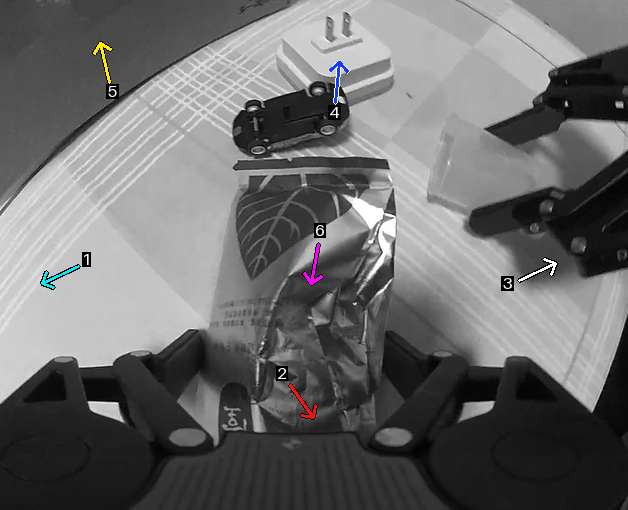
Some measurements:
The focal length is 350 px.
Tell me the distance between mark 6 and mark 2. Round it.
5 cm
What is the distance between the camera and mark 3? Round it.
18 cm
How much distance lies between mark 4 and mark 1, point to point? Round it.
22 cm
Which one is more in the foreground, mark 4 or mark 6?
mark 6
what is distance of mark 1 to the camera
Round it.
16 cm
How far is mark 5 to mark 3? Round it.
31 cm
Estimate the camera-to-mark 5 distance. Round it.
15 cm
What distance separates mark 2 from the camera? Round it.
11 cm
